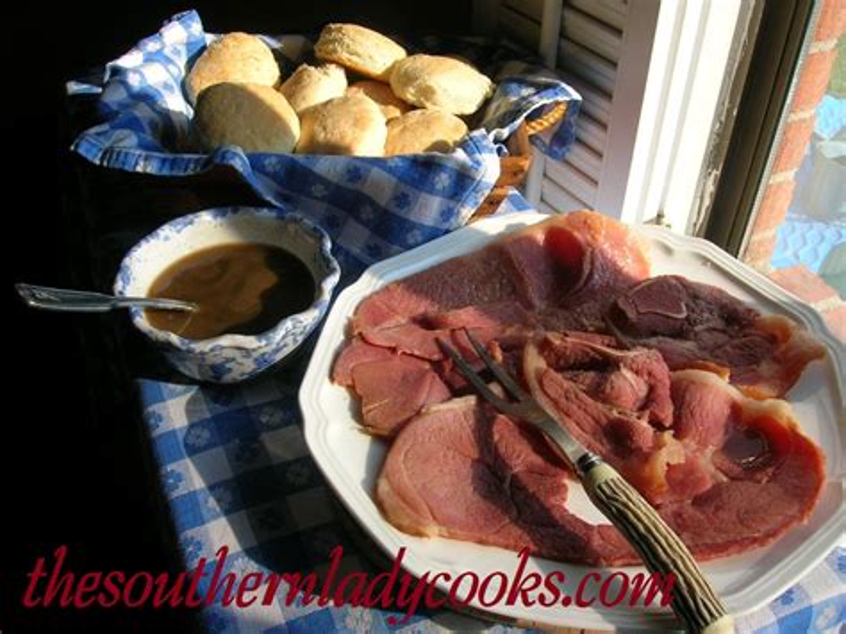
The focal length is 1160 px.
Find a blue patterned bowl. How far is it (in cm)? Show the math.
Location: (225, 233)
Endpoints: (115, 293), (338, 266)
Size in the image = √((338 - 115)² + (293 - 266)²) = 225 px
Actual size ≈ 12.9 cm
Distance = focal length × actual size / size in the image = 1160 × 12.9 / 225 = 66.5 cm
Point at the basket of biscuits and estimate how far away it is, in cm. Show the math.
Location: (334, 125)
Endpoints: (99, 104), (570, 143)
Size in the image = √((570 - 99)² + (143 - 104)²) = 473 px
Actual size ≈ 30.7 cm
Distance = focal length × actual size / size in the image = 1160 × 30.7 / 473 = 75.3 cm
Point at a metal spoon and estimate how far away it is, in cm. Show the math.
Location: (91, 300)
Endpoints: (18, 293), (197, 308)
Size in the image = √((197 - 18)² + (308 - 293)²) = 180 px
Actual size ≈ 9.9 cm
Distance = focal length × actual size / size in the image = 1160 × 9.9 / 180 = 63.8 cm
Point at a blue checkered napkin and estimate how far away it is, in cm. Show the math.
Location: (315, 183)
Endpoints: (72, 86), (561, 154)
Size in the image = √((561 - 72)² + (154 - 86)²) = 494 px
Actual size ≈ 30.8 cm
Distance = focal length × actual size / size in the image = 1160 × 30.8 / 494 = 72.3 cm
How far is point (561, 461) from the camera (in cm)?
58.6
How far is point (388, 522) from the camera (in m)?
0.56
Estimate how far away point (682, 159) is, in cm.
81.6
